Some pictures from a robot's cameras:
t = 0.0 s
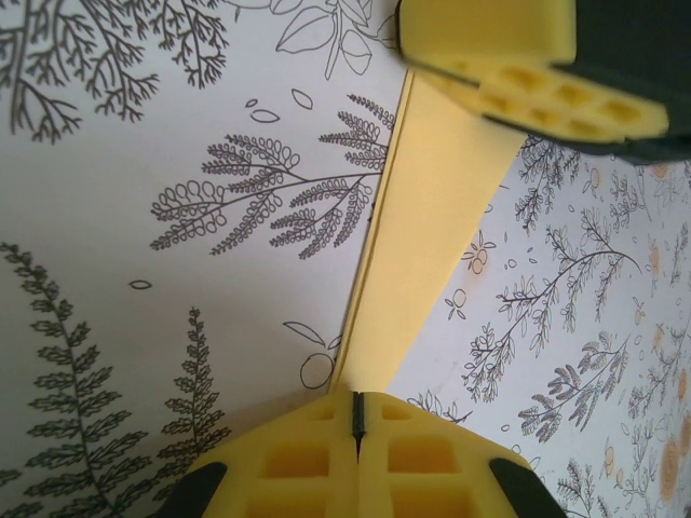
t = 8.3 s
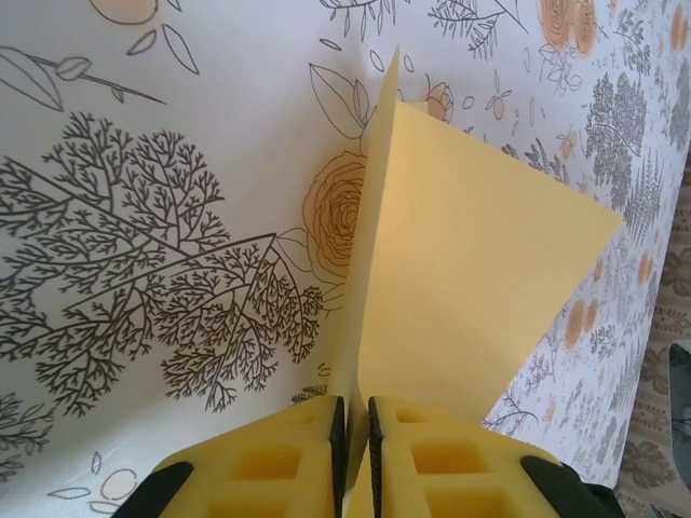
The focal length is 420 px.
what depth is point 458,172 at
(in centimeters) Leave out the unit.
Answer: 12.3
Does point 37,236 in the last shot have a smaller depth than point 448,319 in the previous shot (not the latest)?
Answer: Yes
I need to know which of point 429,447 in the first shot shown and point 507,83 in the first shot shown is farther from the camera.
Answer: point 507,83 in the first shot shown
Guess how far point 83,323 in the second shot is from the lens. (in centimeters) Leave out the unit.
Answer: 8.3
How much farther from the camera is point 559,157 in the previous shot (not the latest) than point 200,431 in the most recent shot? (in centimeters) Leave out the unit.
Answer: 5.8
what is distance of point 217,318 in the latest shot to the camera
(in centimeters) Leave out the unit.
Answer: 10.4
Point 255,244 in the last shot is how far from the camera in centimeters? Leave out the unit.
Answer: 10.8
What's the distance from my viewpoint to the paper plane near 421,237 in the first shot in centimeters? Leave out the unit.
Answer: 11.1
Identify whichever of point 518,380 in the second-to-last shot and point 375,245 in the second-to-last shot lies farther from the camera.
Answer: point 518,380 in the second-to-last shot
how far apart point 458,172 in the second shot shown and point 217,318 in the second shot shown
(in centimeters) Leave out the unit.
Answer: 7.8
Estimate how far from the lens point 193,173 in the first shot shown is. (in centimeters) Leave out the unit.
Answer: 7.5
